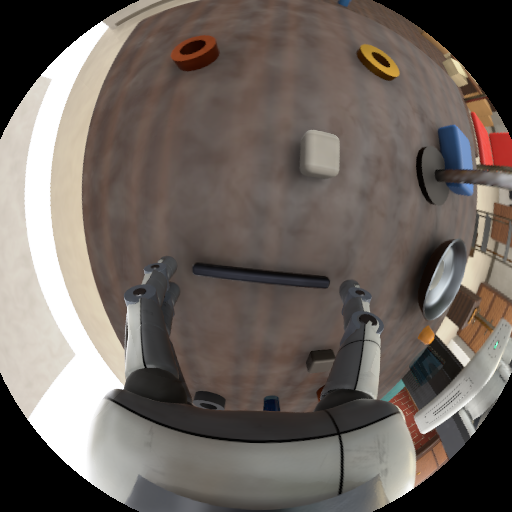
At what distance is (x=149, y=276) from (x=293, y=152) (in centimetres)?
14.2

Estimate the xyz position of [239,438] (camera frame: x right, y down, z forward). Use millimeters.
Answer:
(-3, 31, 17)

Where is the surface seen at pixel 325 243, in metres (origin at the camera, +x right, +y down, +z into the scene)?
(0.064, -0.011, 0.146)

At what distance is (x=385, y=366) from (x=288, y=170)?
38.9cm

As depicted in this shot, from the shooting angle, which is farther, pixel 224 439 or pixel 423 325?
pixel 423 325

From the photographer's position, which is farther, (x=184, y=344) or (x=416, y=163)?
(x=184, y=344)

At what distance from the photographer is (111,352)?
1.522 m

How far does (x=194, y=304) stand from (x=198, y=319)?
2.1 cm

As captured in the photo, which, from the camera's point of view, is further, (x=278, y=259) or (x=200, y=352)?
(x=200, y=352)

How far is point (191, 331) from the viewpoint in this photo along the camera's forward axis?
0.185 metres

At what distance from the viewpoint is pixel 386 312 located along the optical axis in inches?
6.79

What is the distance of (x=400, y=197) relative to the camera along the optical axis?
0.415 ft

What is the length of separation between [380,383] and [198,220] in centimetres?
50.1

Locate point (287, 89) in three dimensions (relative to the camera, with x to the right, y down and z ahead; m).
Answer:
(0.029, -0.153, 0.100)

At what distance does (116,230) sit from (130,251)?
0.104 feet

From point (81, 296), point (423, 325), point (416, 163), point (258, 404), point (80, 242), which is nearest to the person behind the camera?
point (416, 163)

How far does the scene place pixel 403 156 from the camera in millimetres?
111

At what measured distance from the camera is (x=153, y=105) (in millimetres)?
102

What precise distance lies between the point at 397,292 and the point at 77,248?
2.161m

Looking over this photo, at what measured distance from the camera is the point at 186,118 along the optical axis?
4.37 inches

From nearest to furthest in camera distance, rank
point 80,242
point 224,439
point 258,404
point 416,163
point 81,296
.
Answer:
point 224,439 < point 416,163 < point 258,404 < point 80,242 < point 81,296

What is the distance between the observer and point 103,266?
16.2 centimetres

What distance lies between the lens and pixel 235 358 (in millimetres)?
199
